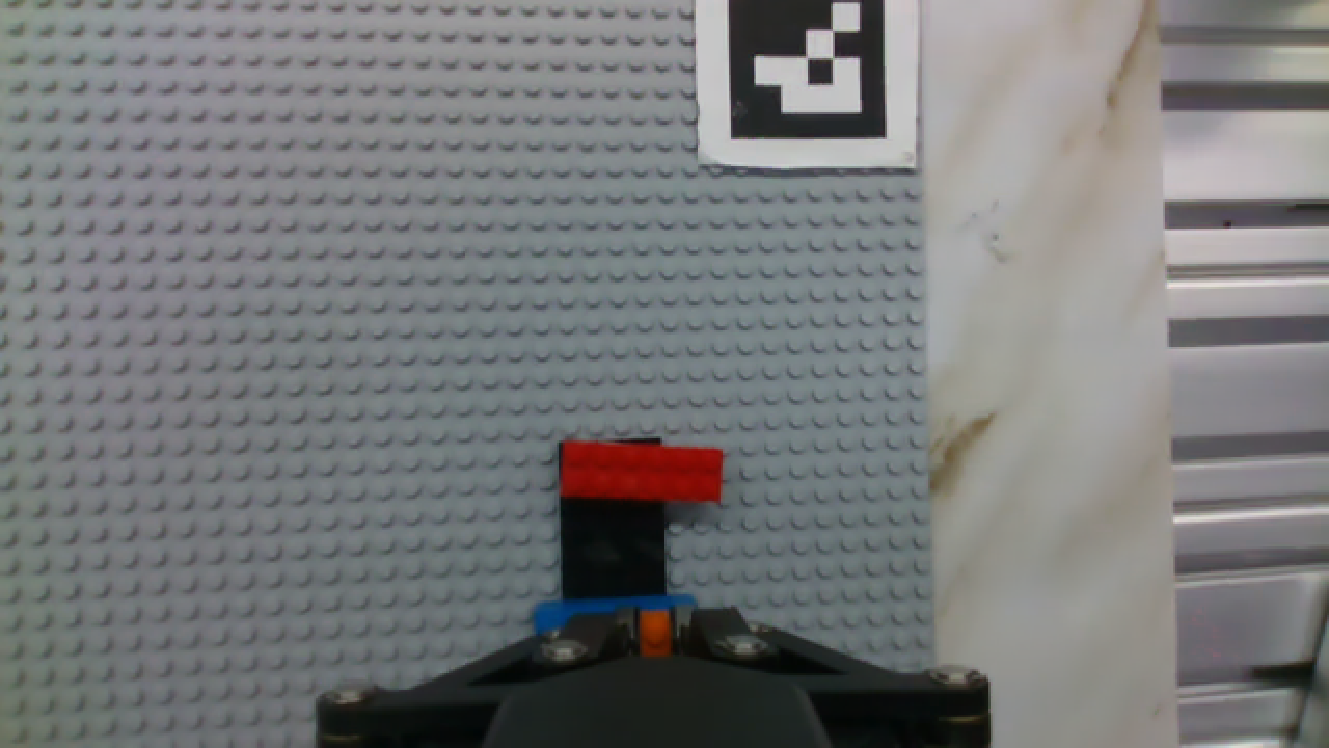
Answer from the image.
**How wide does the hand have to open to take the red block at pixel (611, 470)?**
0.6 in

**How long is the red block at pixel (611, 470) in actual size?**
1.9 in

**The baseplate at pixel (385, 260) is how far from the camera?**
11.1 in

